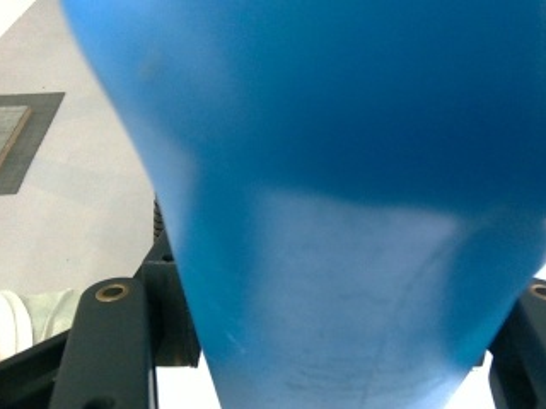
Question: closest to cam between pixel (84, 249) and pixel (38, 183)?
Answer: Pixel (84, 249)

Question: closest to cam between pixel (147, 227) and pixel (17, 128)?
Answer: Pixel (147, 227)

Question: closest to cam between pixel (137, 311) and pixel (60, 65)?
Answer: Pixel (137, 311)

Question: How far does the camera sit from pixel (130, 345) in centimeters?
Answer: 6.1 centimetres

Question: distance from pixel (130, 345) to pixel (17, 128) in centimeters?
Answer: 177.2 centimetres

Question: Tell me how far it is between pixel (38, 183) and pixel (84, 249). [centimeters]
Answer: 39.1 centimetres

